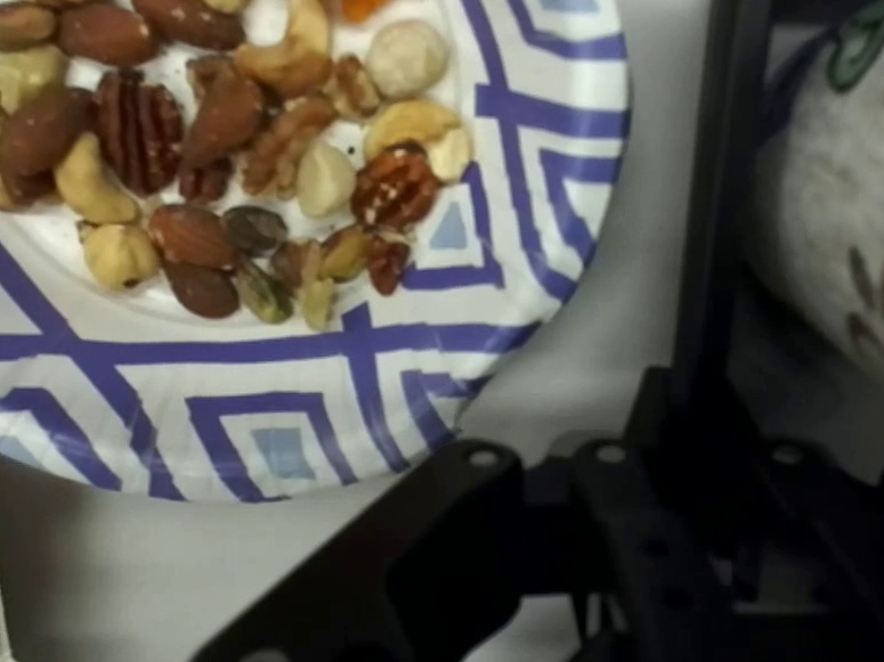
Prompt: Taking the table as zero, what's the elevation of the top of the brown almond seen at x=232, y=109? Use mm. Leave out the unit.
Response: 15

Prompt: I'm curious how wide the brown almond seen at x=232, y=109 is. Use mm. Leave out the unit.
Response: 11

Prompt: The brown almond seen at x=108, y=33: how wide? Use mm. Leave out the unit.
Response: 11

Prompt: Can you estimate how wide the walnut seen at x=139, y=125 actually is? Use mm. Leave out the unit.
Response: 17

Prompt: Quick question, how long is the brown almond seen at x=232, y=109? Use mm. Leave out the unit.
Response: 19

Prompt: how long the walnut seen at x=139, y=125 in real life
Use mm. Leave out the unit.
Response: 24

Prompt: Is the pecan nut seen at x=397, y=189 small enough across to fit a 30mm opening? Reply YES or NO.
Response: YES

